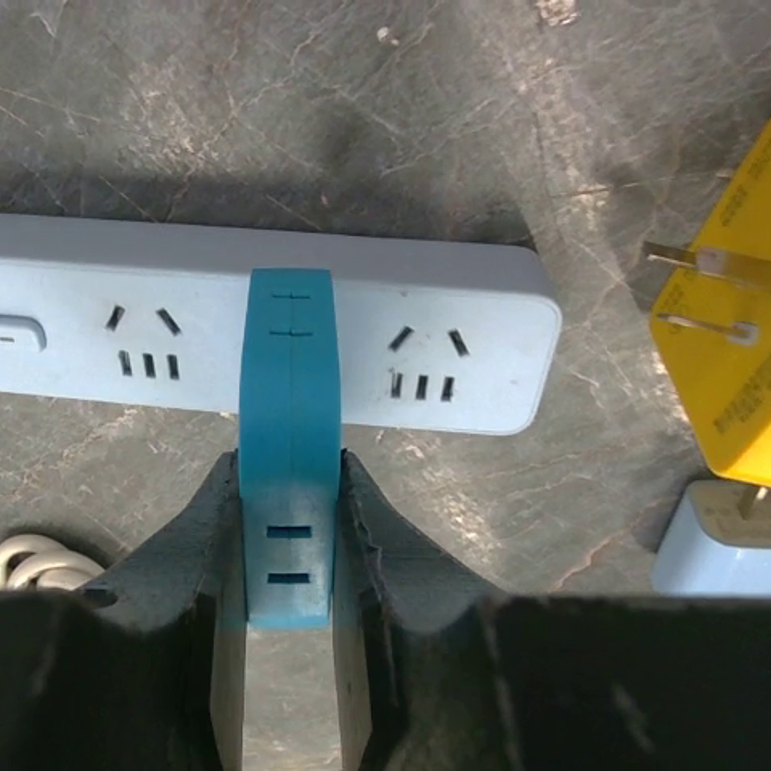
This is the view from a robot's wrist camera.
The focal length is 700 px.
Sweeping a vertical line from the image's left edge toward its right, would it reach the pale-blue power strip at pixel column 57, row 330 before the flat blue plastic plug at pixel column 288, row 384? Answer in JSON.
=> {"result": "yes"}
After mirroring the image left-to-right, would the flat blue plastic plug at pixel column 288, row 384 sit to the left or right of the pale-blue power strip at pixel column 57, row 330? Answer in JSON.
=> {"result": "left"}
